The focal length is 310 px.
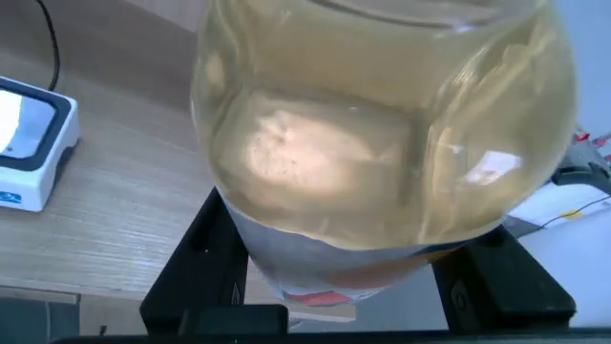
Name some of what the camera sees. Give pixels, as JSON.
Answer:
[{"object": "scanner", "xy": [28, 143]}]

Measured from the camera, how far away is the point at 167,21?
575mm

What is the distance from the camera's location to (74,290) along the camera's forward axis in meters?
0.318
